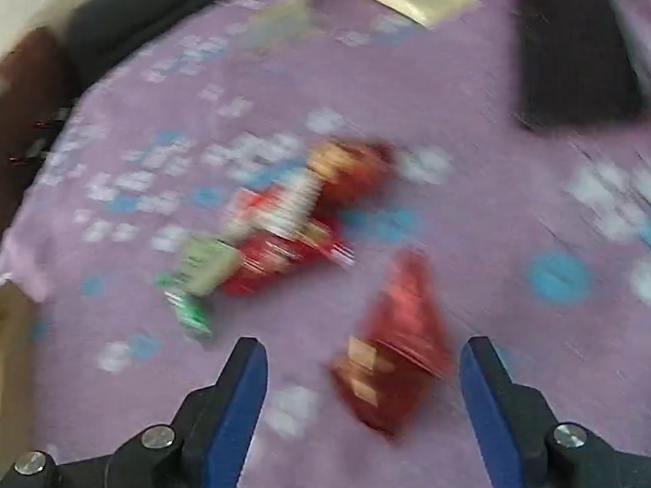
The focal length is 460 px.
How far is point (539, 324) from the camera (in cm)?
17.1
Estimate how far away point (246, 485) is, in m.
0.177
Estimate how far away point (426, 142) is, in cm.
25.9
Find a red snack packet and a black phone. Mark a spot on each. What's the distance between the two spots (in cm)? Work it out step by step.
Red snack packet: at (269, 257), depth ≈ 23.4 cm
Black phone: at (581, 73), depth ≈ 22.7 cm
Gap across the image ≈ 20.2 cm
Depth gap = 23.4 - 22.7 = 0.7 cm
Distance = sqrt(gap across the image^2 + depth gap^2) = sqrt(20.2^2 + 0.7^2) = 20.2 cm
